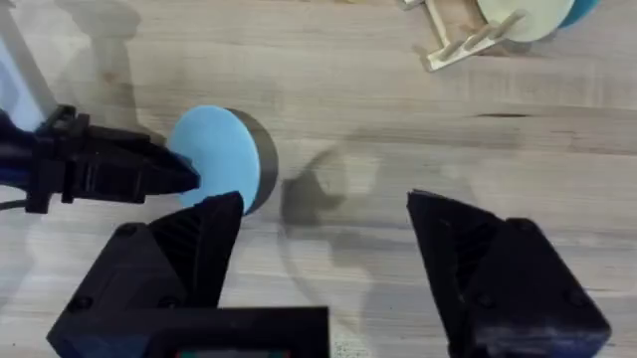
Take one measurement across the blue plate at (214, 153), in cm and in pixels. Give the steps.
True size: about 8.6 cm
Edge pixels: (176, 153), (258, 162)
Size in the image = sqrt((258 - 176)^2 + (162 - 153)^2) = 82 px
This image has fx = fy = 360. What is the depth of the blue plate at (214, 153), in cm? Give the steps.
Distance from the camera = focal length * true size / size in the image = 360 * 8.6 / 82 = 37.8 cm
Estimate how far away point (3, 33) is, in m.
0.248
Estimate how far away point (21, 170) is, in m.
0.265
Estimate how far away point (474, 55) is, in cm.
36.3
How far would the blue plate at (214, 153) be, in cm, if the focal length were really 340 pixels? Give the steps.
Distance from the camera = focal length * true size / size in the image = 340 * 8.6 / 82 = 35.7 cm
